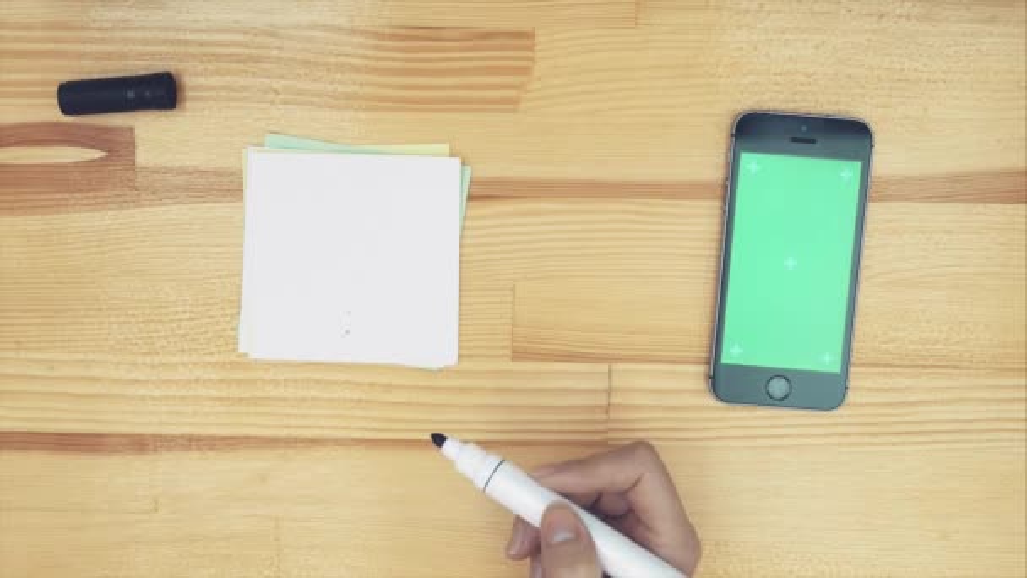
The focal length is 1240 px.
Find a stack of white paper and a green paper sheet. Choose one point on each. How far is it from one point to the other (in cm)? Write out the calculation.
Stack of white paper: at (350, 257), depth ≈ 53.6 cm
Green paper sheet: at (375, 149), depth ≈ 53.4 cm
Offset across the image ≈ 4.8 cm
Depth offset = 53.6 − 53.4 = 0.2 cm
Total distance = √(offset across the image² + depth offset²) = √(4.8² + 0.2²) = 4.8 cm
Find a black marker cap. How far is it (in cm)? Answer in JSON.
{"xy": [117, 93], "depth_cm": 52.2}
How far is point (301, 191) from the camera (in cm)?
53.3
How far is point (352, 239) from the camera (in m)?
0.54
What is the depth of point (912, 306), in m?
0.54
